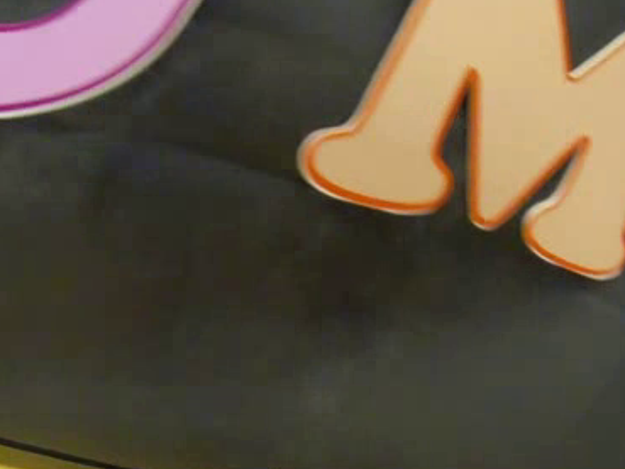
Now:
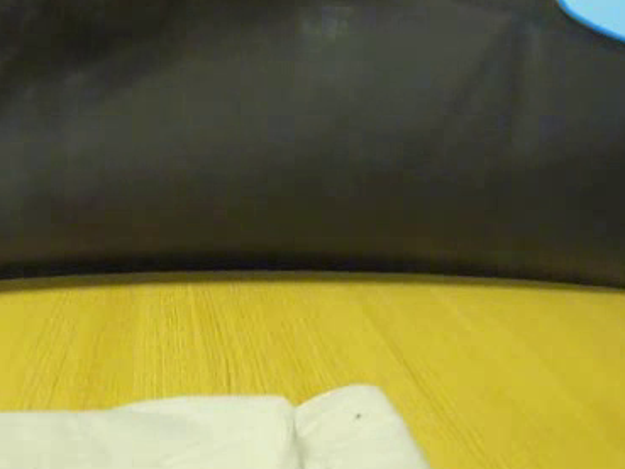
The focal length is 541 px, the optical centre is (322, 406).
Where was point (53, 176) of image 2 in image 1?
[244, 414]
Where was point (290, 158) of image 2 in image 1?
[446, 440]
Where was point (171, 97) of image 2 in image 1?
[374, 375]
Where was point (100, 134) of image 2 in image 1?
[301, 391]
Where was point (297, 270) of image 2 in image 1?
out of view
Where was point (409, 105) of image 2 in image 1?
[550, 408]
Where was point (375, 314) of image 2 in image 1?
out of view
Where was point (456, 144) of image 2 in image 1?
[571, 439]
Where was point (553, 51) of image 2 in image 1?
out of view
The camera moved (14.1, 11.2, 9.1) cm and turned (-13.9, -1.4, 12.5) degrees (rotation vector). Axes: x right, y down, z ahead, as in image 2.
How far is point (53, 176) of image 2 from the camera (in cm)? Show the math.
Same point in image 1: (244, 414)
Lens distortion: too large to triangulate
Depth ≈ 33.9 cm
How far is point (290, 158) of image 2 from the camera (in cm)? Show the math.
Same point in image 1: (446, 440)
Lens distortion: too large to triangulate
Depth ≈ 38.0 cm
